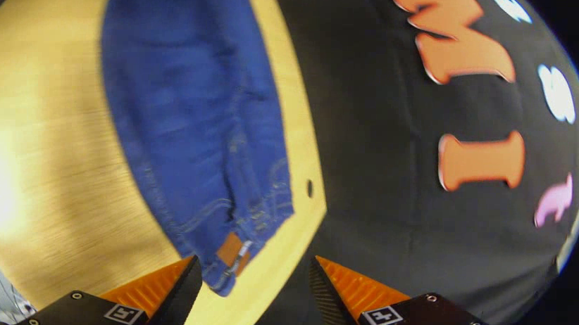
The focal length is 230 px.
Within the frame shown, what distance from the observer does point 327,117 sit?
0.676 meters

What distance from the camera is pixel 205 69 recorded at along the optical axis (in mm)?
260

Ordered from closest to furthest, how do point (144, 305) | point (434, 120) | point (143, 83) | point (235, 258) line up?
point (144, 305) < point (143, 83) < point (235, 258) < point (434, 120)

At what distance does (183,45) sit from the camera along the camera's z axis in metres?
0.224

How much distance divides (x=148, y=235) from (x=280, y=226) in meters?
0.280

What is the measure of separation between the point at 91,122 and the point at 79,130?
0.047ft

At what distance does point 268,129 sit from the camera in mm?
407

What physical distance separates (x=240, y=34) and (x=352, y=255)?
0.789 metres

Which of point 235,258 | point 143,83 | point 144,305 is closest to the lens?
point 144,305

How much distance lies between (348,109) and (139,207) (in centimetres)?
60.6

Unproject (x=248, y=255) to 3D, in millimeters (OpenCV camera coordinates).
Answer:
(-57, 160, 312)

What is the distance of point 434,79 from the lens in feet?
1.624

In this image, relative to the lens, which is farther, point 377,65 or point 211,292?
point 377,65

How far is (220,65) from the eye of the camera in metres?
0.287

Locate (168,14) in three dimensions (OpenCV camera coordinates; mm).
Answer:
(-139, -213, 193)

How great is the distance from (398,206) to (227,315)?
0.586 m

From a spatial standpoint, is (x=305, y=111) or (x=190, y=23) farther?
(x=305, y=111)

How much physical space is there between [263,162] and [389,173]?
0.431m

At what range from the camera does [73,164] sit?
11.3 centimetres

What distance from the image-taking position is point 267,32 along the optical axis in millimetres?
491

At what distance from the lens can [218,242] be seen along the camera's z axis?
256 millimetres

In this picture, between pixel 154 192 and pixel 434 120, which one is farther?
pixel 434 120

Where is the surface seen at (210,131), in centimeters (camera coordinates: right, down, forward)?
(-9.8, -4.5, 26.6)
